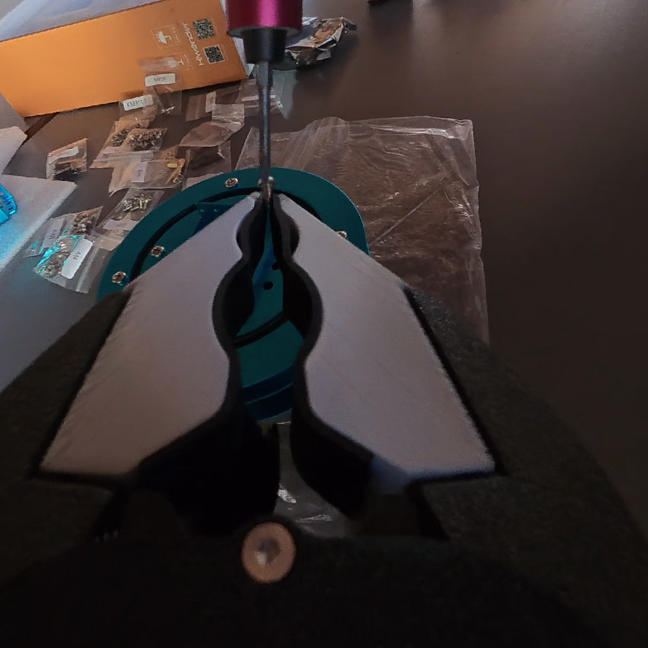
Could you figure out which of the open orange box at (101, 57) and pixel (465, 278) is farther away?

the open orange box at (101, 57)

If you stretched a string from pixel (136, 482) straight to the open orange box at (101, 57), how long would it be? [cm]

47.9 cm

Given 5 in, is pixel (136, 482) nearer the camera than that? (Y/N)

Y

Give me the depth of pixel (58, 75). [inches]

16.8 in

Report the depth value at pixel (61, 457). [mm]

66 mm

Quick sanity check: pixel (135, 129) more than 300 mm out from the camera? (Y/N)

Y

